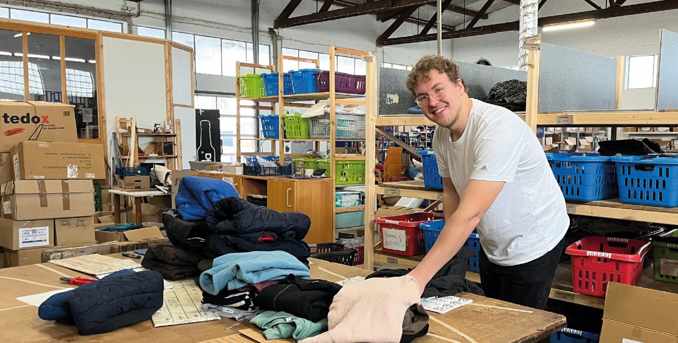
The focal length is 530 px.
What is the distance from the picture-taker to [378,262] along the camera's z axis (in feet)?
12.5

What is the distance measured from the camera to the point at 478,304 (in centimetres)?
171

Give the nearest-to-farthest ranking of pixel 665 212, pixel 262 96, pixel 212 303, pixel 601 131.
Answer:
pixel 212 303, pixel 665 212, pixel 262 96, pixel 601 131

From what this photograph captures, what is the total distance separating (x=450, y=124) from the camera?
1.85 metres

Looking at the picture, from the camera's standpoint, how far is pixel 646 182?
2.62 metres

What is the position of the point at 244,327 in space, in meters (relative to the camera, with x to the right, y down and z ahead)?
(-0.27, 0.45, 1.54)

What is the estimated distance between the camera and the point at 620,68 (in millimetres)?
4312

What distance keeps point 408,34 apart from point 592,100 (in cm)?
1305

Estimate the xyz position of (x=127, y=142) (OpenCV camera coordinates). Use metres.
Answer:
(-3.39, -0.47, 8.53)

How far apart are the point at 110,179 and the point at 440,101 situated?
25.7 ft

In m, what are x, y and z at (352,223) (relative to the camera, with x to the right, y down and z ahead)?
(0.16, 0.62, 6.26)

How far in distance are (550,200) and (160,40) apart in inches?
327

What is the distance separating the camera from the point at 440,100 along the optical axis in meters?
1.77

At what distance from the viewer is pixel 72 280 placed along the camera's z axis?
200cm

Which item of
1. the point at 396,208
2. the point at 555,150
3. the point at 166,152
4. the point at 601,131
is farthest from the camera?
the point at 601,131

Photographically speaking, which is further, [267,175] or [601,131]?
[601,131]

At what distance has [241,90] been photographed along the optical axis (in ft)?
25.7

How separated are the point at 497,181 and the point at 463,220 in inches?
7.0

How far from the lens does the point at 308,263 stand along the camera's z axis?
6.89 feet

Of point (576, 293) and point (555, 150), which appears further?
point (555, 150)

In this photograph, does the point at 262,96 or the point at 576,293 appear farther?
the point at 262,96

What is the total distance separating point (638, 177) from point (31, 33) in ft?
26.8

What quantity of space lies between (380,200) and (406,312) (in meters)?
6.91
